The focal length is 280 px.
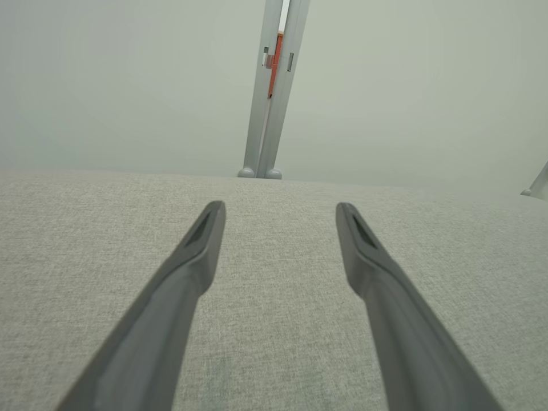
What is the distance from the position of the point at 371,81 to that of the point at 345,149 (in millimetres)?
164

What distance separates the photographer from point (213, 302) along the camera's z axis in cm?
17.8

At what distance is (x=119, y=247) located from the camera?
0.203m

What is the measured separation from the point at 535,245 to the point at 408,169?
1.573ft

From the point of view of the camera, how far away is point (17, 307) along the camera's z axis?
151mm

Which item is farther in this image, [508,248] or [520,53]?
[520,53]

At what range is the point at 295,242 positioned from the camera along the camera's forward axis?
9.65 inches

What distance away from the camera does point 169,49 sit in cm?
48.6

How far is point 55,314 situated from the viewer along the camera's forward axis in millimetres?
153

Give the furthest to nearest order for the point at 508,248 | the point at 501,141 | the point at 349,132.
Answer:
the point at 501,141, the point at 349,132, the point at 508,248

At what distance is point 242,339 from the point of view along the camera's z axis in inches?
6.39

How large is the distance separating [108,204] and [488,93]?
894mm

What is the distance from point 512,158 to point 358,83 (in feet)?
2.071

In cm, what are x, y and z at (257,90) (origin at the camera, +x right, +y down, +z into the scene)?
(-3.3, -23.8, 56.7)

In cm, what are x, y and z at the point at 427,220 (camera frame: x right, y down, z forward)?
(18.2, 1.8, 33.0)

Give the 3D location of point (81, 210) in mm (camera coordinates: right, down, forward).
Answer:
(-164, 5, 232)

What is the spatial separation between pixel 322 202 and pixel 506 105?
2.504 feet

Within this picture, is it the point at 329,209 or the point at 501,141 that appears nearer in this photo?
the point at 329,209

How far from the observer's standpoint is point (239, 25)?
493 millimetres

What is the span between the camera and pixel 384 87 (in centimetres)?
62.9

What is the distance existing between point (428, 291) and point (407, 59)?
1.894 feet

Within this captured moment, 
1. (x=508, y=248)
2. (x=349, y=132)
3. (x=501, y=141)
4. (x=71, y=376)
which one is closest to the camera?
(x=71, y=376)

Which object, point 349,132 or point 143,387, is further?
point 349,132
